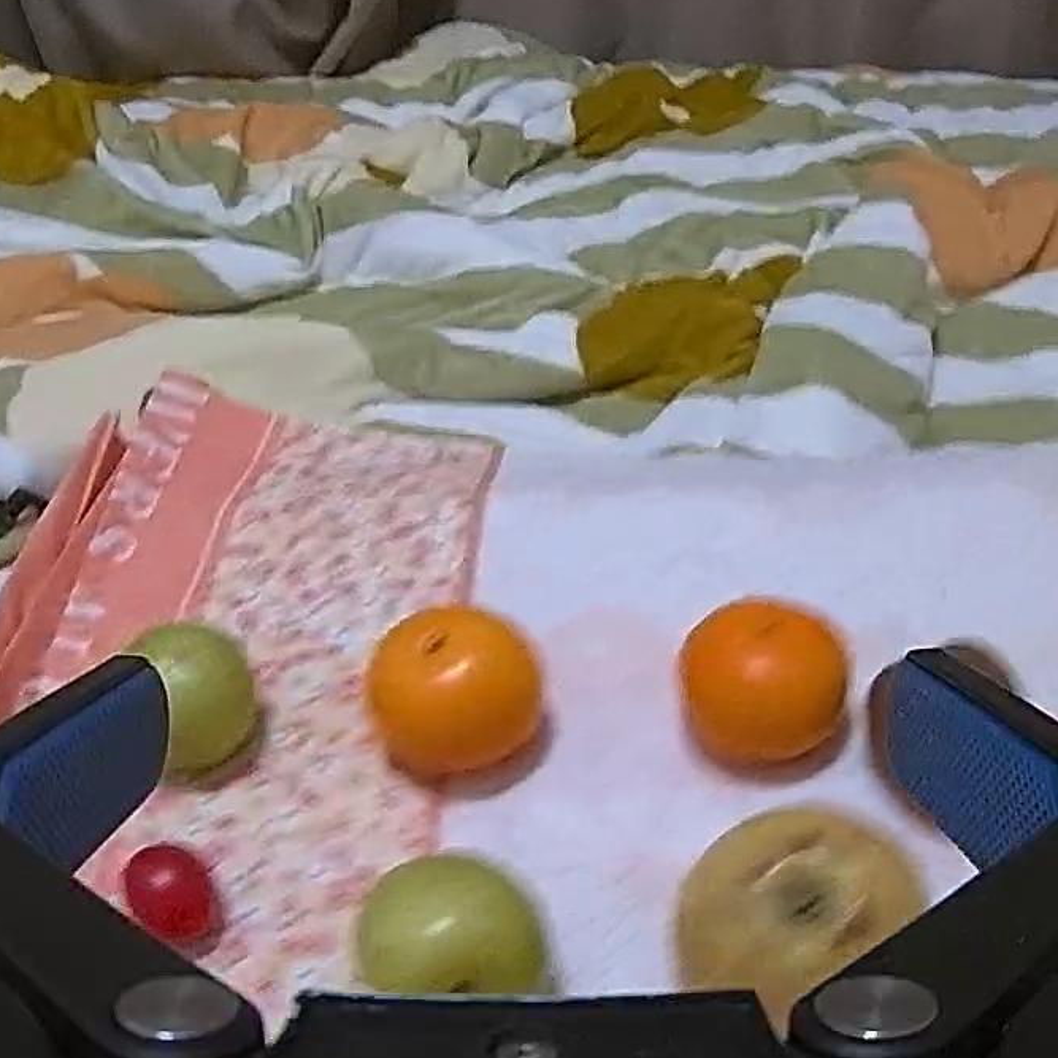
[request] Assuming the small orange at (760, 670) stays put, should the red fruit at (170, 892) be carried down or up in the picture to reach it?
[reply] up
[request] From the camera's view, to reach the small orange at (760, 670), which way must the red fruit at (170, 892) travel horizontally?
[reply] right
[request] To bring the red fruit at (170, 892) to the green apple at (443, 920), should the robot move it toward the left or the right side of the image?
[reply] right
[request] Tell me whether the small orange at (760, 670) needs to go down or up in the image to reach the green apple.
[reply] down
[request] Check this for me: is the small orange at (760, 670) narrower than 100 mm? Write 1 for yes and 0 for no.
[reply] 1
